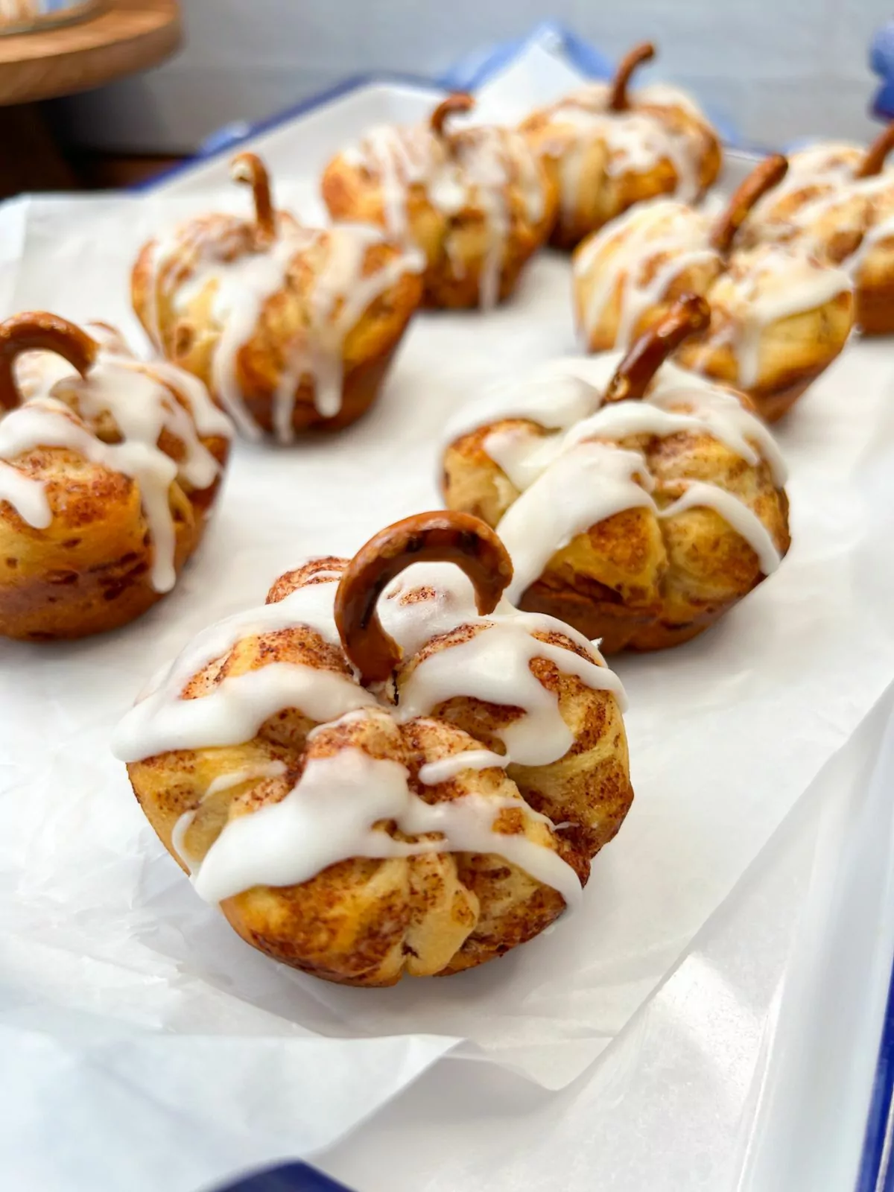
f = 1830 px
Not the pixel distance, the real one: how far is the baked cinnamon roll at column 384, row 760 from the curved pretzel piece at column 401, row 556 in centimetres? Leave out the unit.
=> 3.0
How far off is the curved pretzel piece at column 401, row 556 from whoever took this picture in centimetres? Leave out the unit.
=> 26.6
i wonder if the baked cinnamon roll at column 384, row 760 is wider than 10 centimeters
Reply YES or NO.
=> NO
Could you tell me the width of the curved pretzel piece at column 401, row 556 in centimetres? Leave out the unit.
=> 2.7
